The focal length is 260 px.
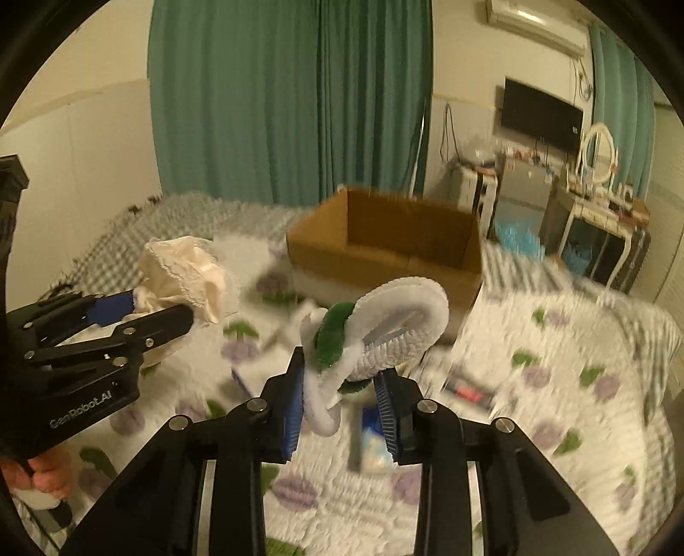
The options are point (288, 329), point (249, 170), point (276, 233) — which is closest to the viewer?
point (288, 329)

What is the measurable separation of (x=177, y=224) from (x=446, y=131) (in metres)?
1.968

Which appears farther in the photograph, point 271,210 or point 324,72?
point 324,72

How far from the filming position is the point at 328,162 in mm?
2065

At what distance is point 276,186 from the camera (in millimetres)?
1601

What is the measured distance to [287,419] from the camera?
0.074m

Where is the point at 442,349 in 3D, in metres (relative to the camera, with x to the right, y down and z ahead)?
(0.128, 0.078, 0.310)

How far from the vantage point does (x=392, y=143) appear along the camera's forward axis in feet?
6.204

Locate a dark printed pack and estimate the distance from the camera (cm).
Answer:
[466,389], 20.2 cm

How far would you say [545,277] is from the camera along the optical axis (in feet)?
1.345

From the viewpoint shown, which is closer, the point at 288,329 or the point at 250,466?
the point at 250,466

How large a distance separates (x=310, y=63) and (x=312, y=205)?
1233mm

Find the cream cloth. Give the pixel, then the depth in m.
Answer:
[184, 274], 0.133 m

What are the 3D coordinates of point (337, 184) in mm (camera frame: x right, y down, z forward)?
(-27, -899, 2195)

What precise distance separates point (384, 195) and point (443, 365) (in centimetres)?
28.5

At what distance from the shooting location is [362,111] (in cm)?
179.1

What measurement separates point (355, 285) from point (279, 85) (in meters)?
1.659

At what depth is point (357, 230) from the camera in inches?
17.97

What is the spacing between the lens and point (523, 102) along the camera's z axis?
1.221 m
